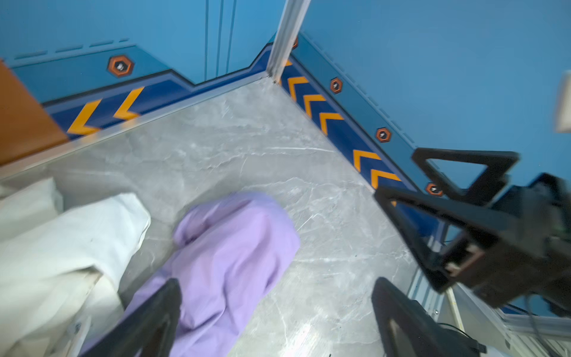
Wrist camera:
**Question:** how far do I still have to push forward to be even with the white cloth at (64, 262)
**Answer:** 127 millimeters

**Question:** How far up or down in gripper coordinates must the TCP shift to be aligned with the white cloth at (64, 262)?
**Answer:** down by 123 millimeters

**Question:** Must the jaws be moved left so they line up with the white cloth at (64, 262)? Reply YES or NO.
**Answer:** YES

